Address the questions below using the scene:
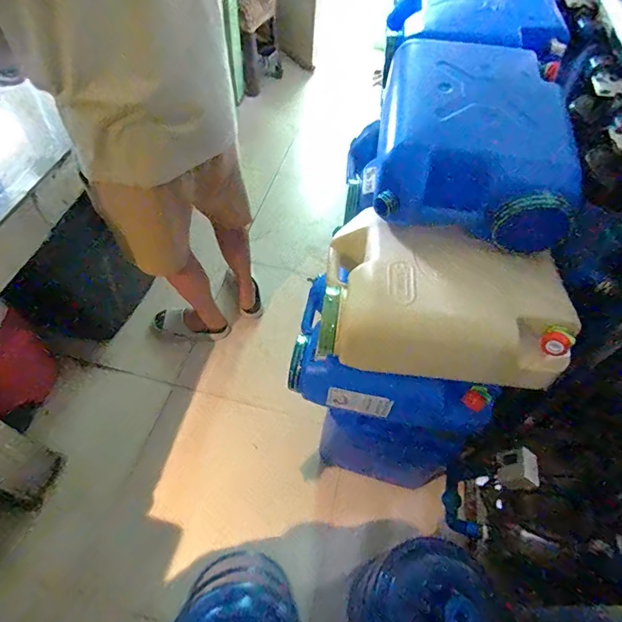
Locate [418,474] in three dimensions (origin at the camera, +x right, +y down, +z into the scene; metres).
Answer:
(0.283, 0.433, 1.084)

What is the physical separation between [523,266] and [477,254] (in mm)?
81

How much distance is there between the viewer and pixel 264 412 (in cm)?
141.7

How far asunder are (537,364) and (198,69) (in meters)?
0.81

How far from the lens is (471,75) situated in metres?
0.74

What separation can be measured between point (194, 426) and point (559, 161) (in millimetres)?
1285

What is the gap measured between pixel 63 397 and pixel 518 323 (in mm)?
1349

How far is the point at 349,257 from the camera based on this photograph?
2.740ft

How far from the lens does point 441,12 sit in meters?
1.02

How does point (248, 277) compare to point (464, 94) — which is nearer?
point (464, 94)

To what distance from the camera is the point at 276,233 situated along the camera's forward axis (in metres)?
1.85

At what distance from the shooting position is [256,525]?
1253mm

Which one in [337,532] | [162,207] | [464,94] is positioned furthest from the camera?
[337,532]

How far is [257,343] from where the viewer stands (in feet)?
4.93

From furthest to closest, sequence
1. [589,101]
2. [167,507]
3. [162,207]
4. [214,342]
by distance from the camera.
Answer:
1. [214,342]
2. [167,507]
3. [162,207]
4. [589,101]

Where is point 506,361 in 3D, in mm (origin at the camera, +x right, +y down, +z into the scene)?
(331, 86, 691)

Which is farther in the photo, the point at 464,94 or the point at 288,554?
the point at 288,554

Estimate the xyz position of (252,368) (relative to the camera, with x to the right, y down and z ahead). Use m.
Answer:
(-0.210, 0.206, 1.478)

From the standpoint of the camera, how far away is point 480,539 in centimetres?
92.9

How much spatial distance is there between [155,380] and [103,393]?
0.17 meters

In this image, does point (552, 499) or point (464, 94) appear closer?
point (464, 94)

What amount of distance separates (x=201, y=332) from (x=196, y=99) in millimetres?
838

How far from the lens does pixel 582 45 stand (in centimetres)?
103.4
